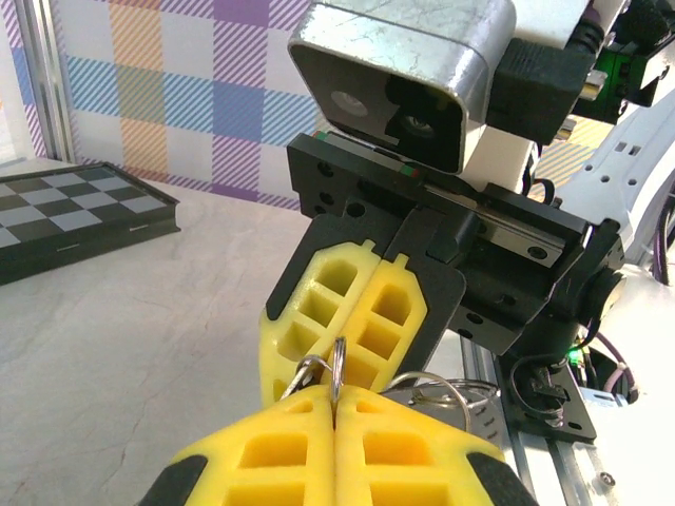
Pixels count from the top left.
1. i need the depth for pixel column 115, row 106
That's 72.2 cm.
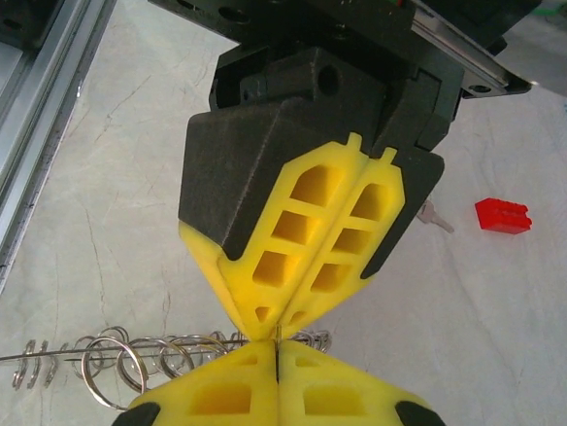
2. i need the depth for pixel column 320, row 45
That's 8.4 cm.
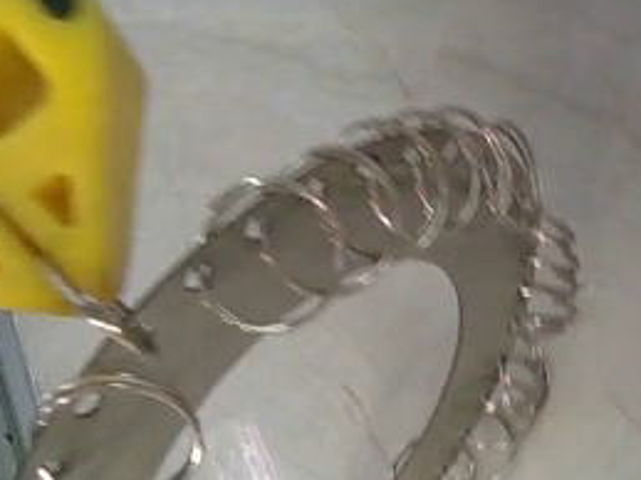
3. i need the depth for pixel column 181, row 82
That's 35.2 cm.
